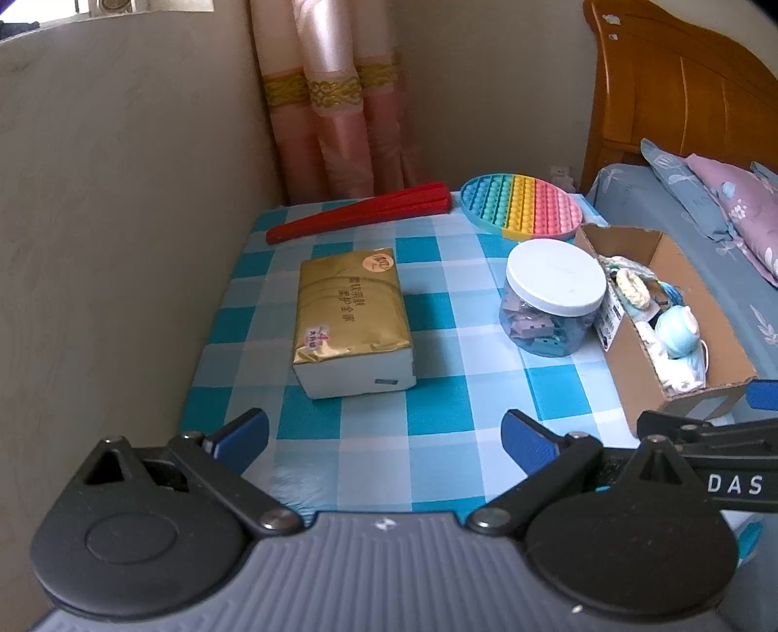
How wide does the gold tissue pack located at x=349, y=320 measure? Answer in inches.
3.6 inches

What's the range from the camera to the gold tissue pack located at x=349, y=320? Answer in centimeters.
Looks like 28.8 centimeters.

